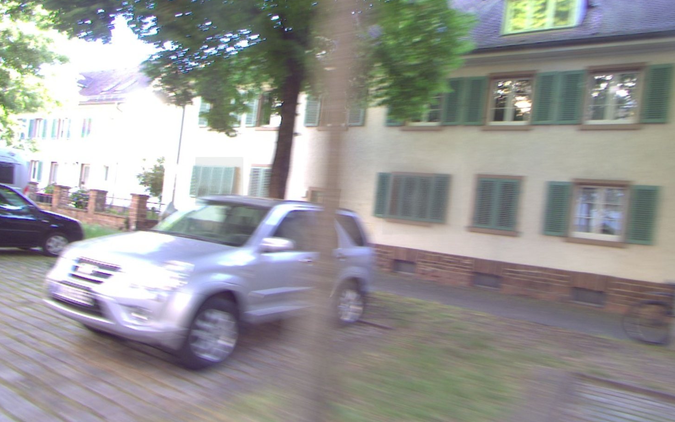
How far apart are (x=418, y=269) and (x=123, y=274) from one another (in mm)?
10618

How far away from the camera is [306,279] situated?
536 cm

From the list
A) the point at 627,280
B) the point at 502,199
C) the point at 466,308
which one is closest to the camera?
the point at 466,308

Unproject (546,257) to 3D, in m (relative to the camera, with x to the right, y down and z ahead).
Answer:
(5.46, 1.17, 11.73)

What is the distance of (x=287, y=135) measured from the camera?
405 inches

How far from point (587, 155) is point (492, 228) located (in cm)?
290

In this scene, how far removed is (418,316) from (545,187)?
6.49 metres

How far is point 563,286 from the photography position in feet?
37.4

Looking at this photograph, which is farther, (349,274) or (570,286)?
(570,286)

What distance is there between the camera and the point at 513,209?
12268 mm

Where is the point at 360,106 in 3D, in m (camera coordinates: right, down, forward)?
(0.11, -0.46, 2.14)

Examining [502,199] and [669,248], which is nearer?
[669,248]

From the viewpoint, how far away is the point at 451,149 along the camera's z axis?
13394 mm

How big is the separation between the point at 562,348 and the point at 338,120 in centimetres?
568

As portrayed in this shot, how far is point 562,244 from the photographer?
11578 mm

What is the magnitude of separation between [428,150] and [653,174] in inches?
225

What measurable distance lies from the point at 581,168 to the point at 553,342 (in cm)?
648

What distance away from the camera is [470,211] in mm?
12909

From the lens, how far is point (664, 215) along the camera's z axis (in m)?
10.5

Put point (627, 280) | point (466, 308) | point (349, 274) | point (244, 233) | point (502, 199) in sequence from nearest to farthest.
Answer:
1. point (349, 274)
2. point (244, 233)
3. point (466, 308)
4. point (627, 280)
5. point (502, 199)

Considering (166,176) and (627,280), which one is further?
(166,176)

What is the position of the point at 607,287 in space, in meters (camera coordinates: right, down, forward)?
(6.58, 1.80, 10.88)

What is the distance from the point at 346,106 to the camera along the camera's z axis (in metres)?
2.14
